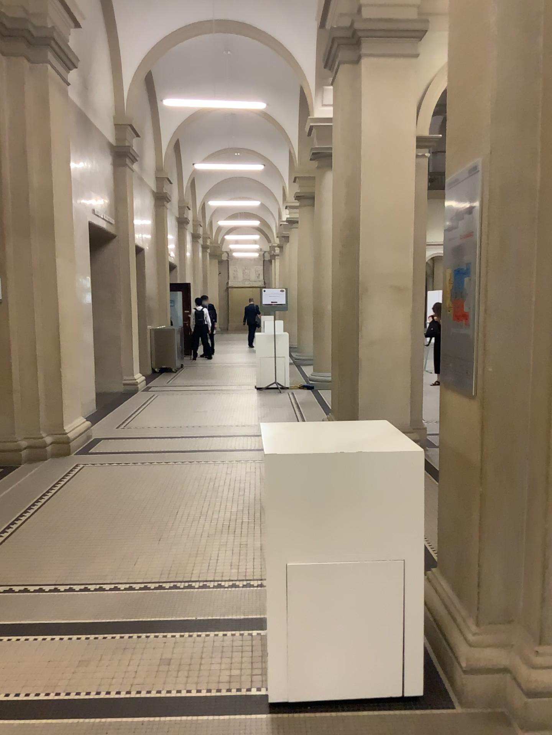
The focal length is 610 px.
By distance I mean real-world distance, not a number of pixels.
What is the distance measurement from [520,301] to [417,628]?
129 centimetres

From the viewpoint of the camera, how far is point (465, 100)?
2387 mm

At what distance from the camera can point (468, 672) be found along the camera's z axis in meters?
2.33

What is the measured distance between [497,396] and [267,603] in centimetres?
117

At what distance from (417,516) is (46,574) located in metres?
2.26

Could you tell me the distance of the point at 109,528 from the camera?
162 inches

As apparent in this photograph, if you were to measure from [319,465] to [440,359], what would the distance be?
0.80 m

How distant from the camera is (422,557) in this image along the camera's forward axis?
2.48m

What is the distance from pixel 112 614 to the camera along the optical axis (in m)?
3.02

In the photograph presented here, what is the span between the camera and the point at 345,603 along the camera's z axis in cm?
230

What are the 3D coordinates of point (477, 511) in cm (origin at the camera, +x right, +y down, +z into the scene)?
(81, 60, 243)

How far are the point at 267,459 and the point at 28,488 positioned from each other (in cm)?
331

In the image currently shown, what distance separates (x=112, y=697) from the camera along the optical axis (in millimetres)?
2393

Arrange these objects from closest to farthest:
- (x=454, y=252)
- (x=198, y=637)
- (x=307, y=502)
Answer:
(x=307, y=502)
(x=454, y=252)
(x=198, y=637)

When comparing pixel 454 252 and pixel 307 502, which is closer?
pixel 307 502

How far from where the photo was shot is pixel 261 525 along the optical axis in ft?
7.72

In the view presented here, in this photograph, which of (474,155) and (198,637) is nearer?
(474,155)

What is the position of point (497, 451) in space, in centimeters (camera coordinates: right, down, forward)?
(85, 35, 234)

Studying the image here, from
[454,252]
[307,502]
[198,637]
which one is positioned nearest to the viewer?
[307,502]

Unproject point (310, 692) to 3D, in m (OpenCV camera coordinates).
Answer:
(0.14, 1.27, 2.33)

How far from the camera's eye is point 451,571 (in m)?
2.61

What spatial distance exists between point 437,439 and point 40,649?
200cm
